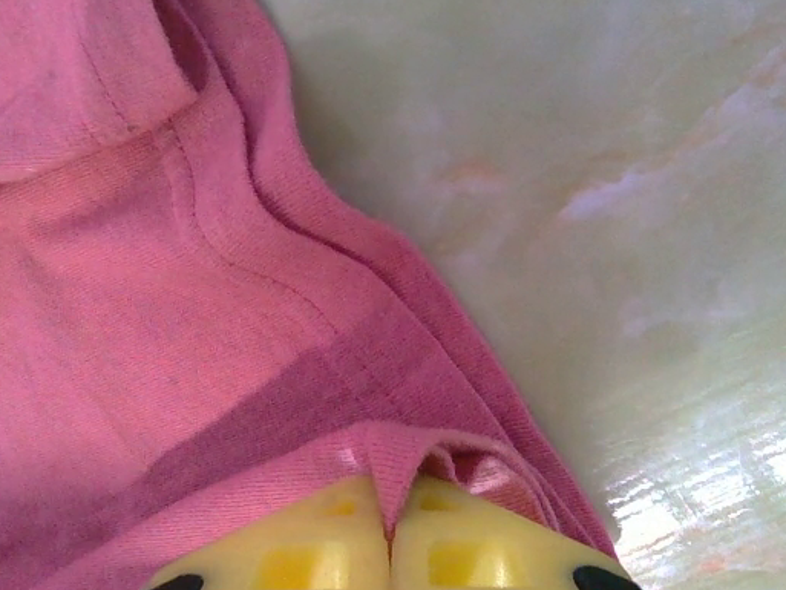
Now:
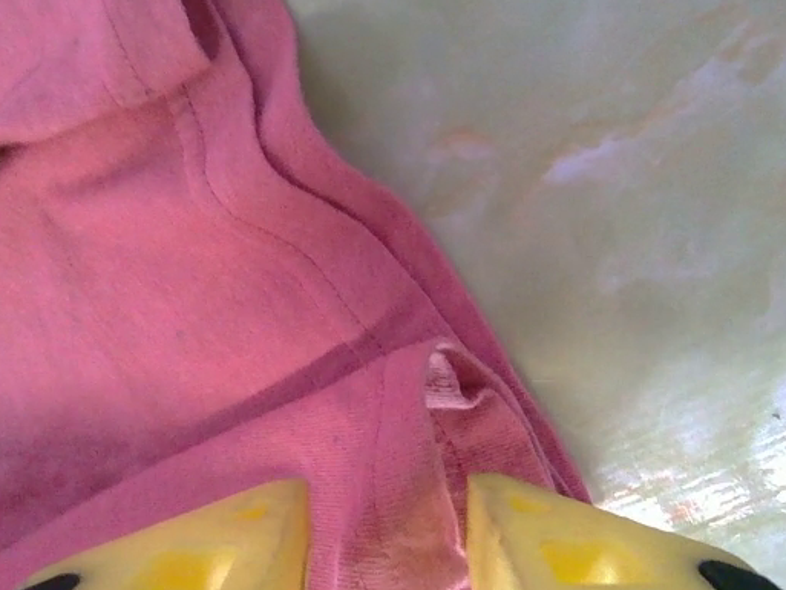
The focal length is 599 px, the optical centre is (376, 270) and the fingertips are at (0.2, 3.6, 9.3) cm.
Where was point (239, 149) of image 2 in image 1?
[231, 190]
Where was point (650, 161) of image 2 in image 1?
[678, 196]
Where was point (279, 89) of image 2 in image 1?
[272, 124]
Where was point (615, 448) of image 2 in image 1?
[640, 498]
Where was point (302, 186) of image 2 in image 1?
[301, 230]
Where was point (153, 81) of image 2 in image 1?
[136, 118]
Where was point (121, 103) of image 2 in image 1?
[102, 141]
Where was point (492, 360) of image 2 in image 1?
[508, 408]
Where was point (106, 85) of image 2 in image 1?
[85, 123]
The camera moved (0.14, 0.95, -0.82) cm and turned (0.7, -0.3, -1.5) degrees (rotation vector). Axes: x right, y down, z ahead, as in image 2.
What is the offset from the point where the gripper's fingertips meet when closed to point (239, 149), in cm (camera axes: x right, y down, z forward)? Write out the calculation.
In image 1: (231, 190)
Lens distortion: small
Without the rotation = (231, 190) rotated by (-0.7, 0.3, 1.5) degrees = (237, 194)
Shift in y = 194 - 149 = 45 px
Pixels from centre = 194 - 270 = -76 px
Depth = (focal length * move down - pixels from centre * move ahead) / shift = (599 * 0.95 - (-76) * (-0.82)) / 45 = (569.05 - 62.32) / 45 = 506.73 / 45 = 11.3 cm
Right of the camera = (x - centre x) * depth / focal length = (239 - 376) * 11.3 / 599 = -2.6 cm
Down from the camera = (y - centre y) * depth / focal length = (149 - 270) * 11.3 / 599 = -2.3 cm
Offset = (right, down, depth) - fingertips = (-2.6, -2.3, 11.3) - (0.2, 3.6, 9.3) = (-2.8, -5.9, 2.0) cm
Between the fingers? no
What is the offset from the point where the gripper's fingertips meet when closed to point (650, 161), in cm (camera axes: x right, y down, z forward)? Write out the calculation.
In image 1: (678, 196)
Lens distortion: small
Without the rotation = (678, 196) rotated by (-0.7, 0.3, 1.5) degrees = (683, 211)
Shift in y = 211 - 161 = 50 px
Pixels from centre = 211 - 270 = -59 px
Depth = (focal length * move down - pixels from centre * move ahead) / shift = (599 * 0.95 - (-59) * (-0.82)) / 50 = (569.05 - 48.38) / 50 = 520.67 / 50 = 10.4 cm
Right of the camera = (x - centre x) * depth / focal length = (650 - 376) * 10.4 / 599 = 4.8 cm
Down from the camera = (y - centre y) * depth / focal length = (161 - 270) * 10.4 / 599 = -1.9 cm
Offset = (right, down, depth) - fingertips = (4.8, -1.9, 10.4) - (0.2, 3.6, 9.3) = (4.6, -5.5, 1.1) cm
Between the fingers? no
